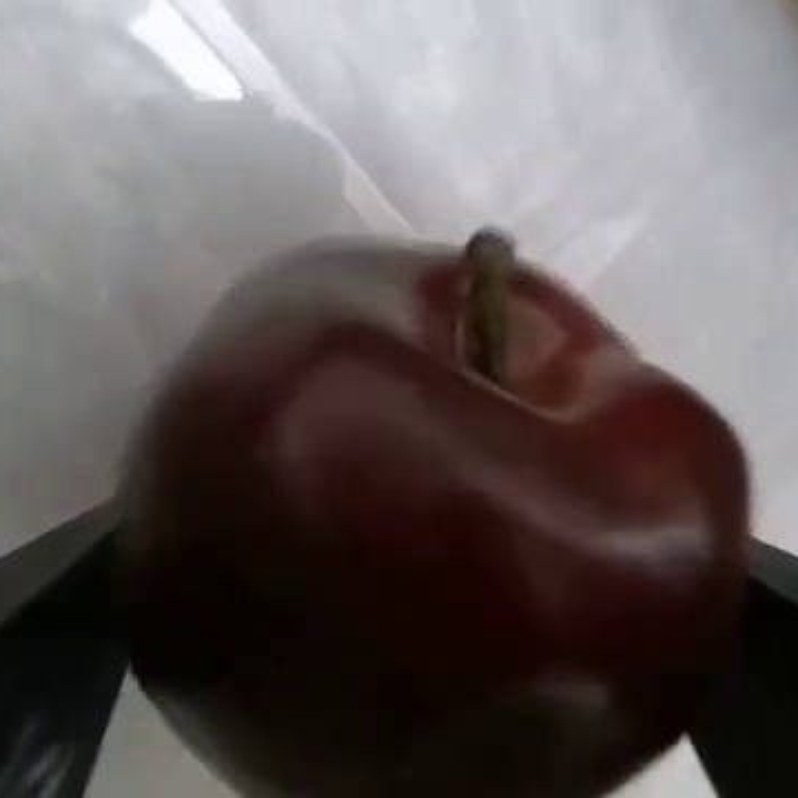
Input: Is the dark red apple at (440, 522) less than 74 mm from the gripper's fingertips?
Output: yep
